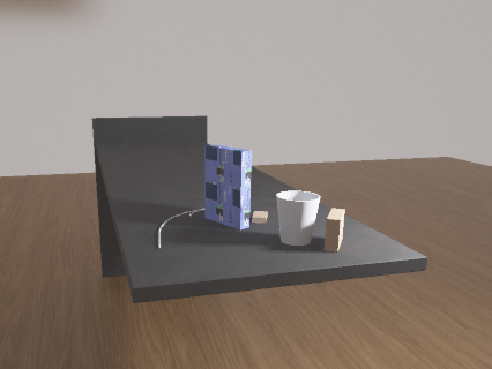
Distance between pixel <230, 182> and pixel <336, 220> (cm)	26 centimetres
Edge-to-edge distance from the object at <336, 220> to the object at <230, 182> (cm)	18 centimetres
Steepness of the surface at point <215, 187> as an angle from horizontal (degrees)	90°
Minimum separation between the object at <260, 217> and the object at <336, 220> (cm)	16 centimetres
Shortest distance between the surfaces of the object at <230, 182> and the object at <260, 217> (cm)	3 centimetres
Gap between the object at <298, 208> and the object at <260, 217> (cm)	10 centimetres
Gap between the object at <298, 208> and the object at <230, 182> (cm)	8 centimetres
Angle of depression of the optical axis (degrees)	12°
